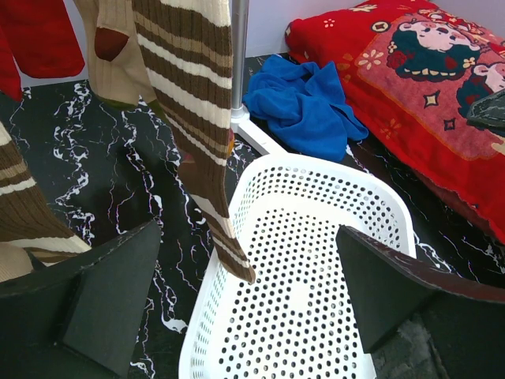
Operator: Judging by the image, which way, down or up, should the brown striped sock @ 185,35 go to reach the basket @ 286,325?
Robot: down
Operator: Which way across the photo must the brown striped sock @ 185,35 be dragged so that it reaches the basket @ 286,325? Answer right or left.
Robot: right
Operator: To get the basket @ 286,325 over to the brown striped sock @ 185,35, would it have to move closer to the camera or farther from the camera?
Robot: closer
